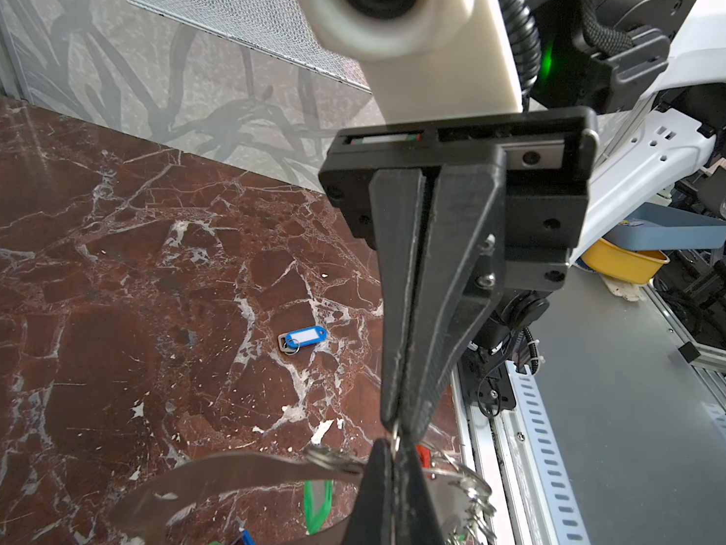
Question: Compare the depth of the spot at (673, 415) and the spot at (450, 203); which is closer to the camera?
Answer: the spot at (450, 203)

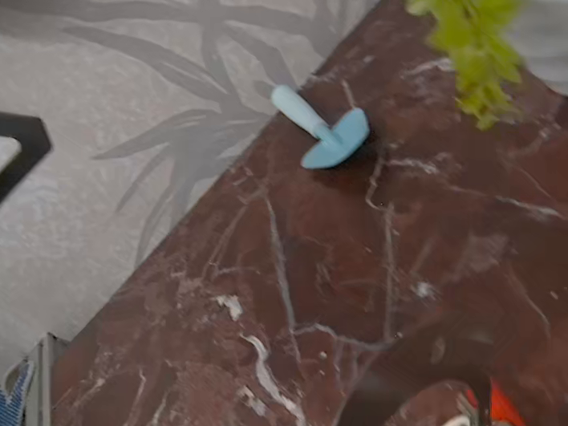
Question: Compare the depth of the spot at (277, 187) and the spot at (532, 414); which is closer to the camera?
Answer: the spot at (532, 414)

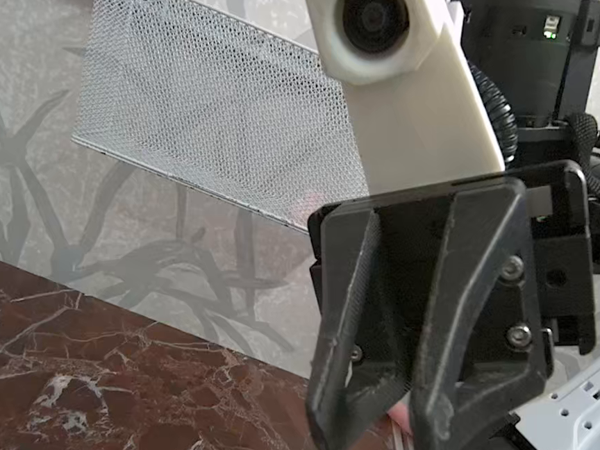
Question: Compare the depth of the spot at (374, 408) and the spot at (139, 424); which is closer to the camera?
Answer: the spot at (374, 408)

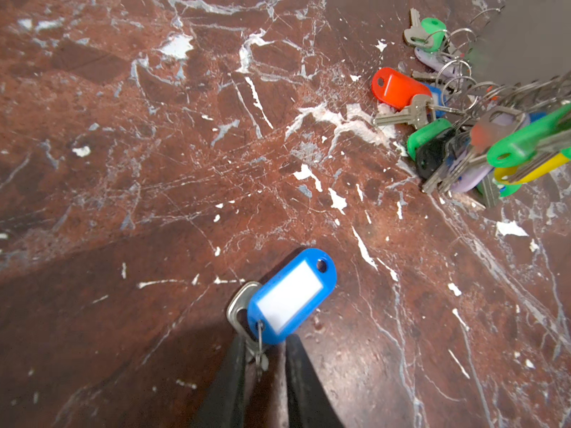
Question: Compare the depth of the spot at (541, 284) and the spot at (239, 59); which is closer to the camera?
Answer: the spot at (239, 59)

